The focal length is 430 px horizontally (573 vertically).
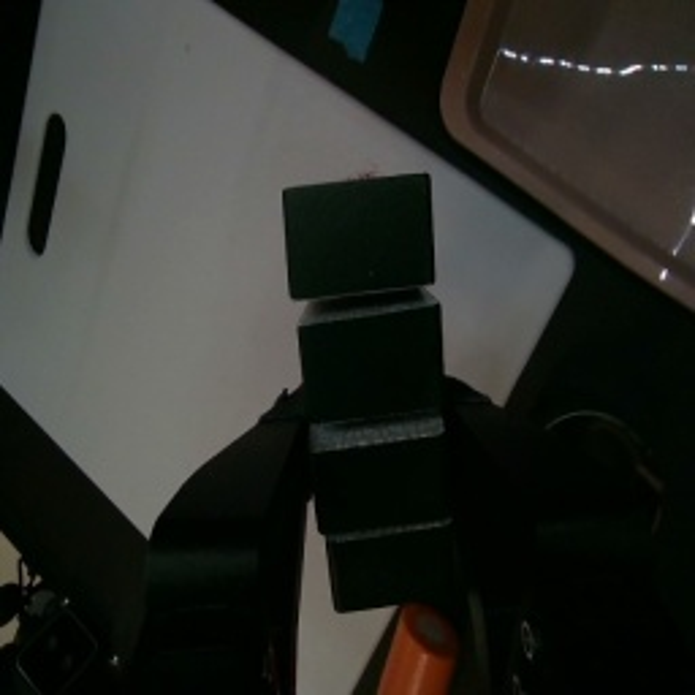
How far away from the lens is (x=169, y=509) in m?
0.08

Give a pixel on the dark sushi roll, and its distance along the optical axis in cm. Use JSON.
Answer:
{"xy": [365, 245], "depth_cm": 10.1}

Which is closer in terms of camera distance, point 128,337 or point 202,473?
point 202,473

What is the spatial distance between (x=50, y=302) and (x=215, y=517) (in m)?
0.34

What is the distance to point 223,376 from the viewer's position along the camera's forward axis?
0.28 meters

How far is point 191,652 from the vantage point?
0.07 metres

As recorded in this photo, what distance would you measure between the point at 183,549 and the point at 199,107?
0.818 ft

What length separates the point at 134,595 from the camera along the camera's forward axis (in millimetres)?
337

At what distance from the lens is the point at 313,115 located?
0.24m

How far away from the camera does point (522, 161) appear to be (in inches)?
7.98

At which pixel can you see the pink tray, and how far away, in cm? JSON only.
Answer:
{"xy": [585, 109], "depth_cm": 19.4}

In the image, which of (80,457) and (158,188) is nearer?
(158,188)

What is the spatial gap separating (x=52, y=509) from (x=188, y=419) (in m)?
0.17

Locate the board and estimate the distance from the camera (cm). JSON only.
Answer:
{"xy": [191, 245], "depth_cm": 28.1}

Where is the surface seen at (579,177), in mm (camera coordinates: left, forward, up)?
(-108, 198, 60)

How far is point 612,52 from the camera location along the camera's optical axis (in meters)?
0.19

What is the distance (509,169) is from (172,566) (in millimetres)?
194

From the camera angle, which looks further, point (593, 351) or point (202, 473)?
point (593, 351)

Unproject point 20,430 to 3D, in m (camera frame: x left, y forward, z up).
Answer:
(0.285, 0.363, -0.053)

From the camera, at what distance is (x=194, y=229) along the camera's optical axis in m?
0.28
